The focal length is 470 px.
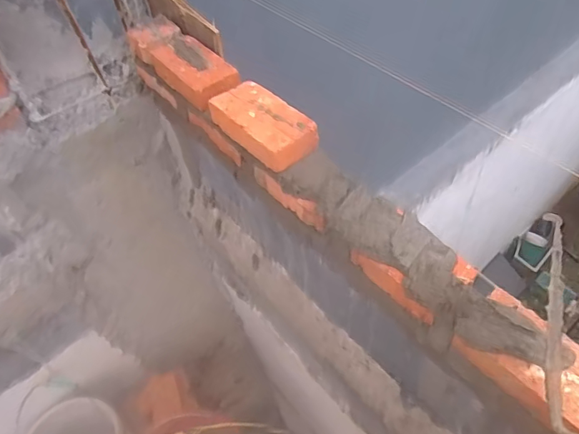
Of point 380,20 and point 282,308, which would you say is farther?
point 380,20

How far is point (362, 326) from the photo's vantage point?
681 mm

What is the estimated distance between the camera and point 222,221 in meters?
0.965

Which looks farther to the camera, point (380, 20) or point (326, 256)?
point (380, 20)

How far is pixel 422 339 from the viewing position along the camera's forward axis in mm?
539

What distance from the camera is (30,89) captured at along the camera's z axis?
82.0 cm

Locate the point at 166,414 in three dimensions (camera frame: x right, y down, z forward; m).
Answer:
(-0.337, 0.542, 1.315)

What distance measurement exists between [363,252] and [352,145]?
138.9 cm

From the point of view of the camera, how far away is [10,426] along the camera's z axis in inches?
43.18

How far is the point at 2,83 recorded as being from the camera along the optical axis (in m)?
0.751

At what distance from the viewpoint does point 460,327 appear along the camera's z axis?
1.589 feet

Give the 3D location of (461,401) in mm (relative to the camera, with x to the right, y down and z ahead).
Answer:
(212, 226, 570)

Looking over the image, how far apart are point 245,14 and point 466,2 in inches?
37.01

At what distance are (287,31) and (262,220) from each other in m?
0.896

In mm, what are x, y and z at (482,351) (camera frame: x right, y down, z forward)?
(197, 138, 472)

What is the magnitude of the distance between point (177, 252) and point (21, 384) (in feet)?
1.471

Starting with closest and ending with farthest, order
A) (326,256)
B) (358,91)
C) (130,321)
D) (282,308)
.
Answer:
(326,256)
(282,308)
(130,321)
(358,91)

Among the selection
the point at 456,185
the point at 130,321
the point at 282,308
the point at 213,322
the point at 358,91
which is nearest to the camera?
the point at 282,308

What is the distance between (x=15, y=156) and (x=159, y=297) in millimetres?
603

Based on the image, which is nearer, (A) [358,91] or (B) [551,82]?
(A) [358,91]

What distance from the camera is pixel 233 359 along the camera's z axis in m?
1.641

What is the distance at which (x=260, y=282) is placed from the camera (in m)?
0.954

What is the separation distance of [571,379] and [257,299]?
2.453 ft
